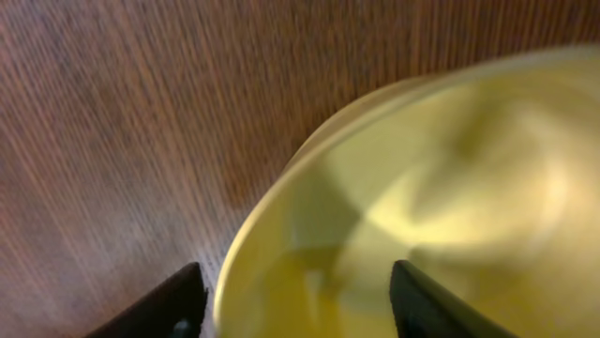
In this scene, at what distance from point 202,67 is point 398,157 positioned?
0.066 m

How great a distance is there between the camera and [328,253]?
113 mm

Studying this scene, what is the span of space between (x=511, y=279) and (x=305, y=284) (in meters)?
0.077

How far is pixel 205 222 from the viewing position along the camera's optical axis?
11.0cm

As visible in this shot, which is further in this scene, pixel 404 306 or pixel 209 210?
pixel 209 210

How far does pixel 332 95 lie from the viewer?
0.090 m

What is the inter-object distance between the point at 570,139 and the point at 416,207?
0.162 ft

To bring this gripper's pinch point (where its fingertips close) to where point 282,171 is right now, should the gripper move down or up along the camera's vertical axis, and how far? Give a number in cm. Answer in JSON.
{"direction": "up", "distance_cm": 3.3}

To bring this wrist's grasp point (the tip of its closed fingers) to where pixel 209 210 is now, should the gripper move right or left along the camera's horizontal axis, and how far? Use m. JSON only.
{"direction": "left", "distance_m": 0.031}

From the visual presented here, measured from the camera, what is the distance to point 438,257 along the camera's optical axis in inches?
4.57

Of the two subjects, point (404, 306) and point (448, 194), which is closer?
point (404, 306)

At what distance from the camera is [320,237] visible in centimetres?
11.0

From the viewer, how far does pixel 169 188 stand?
0.104 m

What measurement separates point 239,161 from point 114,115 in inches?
1.58

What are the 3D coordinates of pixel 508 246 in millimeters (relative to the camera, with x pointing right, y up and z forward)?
(78, -29, 113)

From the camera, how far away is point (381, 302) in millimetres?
125

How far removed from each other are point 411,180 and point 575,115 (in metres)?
0.049

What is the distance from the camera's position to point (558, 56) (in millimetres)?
84

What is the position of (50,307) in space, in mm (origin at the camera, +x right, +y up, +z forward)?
(-108, -59, 129)

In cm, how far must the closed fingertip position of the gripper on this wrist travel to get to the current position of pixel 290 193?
2.6

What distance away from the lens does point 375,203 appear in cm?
10.5

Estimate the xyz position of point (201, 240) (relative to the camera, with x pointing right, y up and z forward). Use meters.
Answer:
(-0.037, -0.026, 0.113)

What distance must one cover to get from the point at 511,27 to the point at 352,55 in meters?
0.043

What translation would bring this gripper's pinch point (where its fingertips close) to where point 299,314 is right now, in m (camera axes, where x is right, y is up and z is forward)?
(0.000, -0.017, 0.011)

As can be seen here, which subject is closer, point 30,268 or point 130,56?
point 130,56
